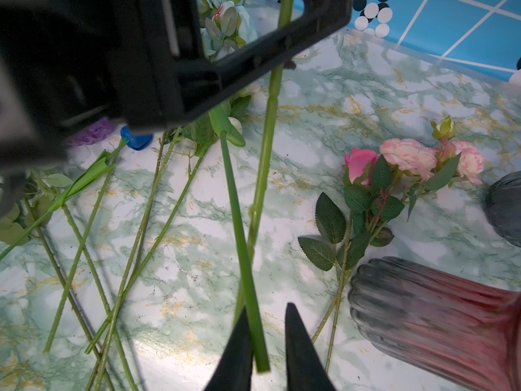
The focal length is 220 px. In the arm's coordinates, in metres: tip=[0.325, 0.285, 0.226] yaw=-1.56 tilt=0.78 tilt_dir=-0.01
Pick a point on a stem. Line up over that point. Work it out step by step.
Stem: pixel (260, 351)
Spot straight below the gripper: (264, 315)
Gap right in the image ≈ -0.002 m
Gap up in the image ≈ -0.006 m
Image right, in the arm's axes = (cos(yaw), sin(yaw)) = (cos(-1.56), sin(-1.56)) = (0.011, -1.000)
Image up, in the arm's axes = (-sin(yaw), cos(yaw)) = (1.000, 0.011)
Move = gap right × image right + gap up × image up = -0.002 × (0.011, -1.000) + (-0.006) × (1.000, 0.011) = (-0.006, 0.002) m
Target = tip + move = (0.325, 0.285) + (-0.006, 0.002) = (0.319, 0.287) m
Length of the move = √((-0.006)² + 0.002²) = 0.006 m
Lined up before moving (within 0.02 m)? 0.006 < 0.02, so yes
